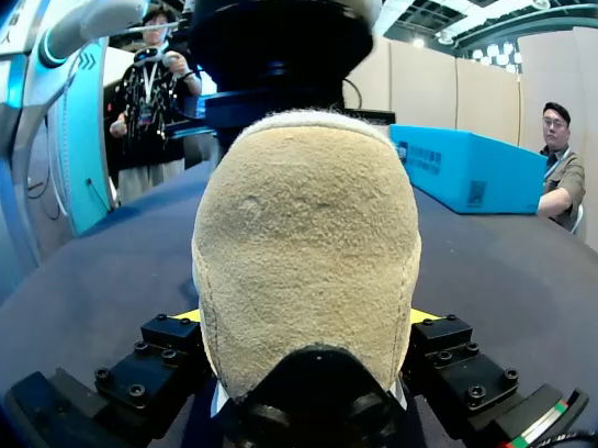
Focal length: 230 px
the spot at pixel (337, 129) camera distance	2.4 inches
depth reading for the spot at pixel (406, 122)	76.8 inches
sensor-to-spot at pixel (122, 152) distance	33.7 inches
